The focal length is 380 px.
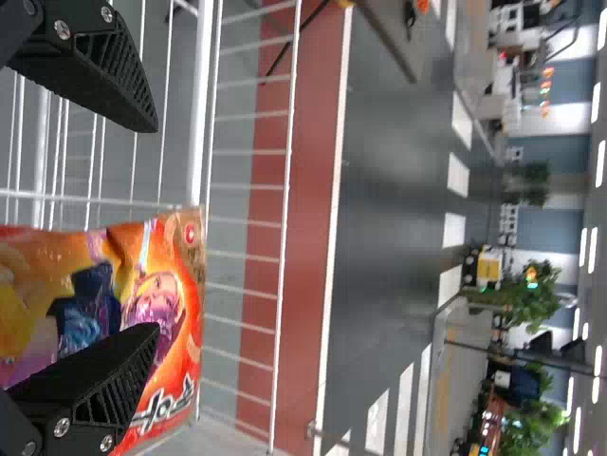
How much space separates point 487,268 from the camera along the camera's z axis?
590.9 centimetres

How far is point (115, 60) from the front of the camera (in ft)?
0.374

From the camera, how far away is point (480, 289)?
5.931m

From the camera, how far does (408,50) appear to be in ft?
4.251
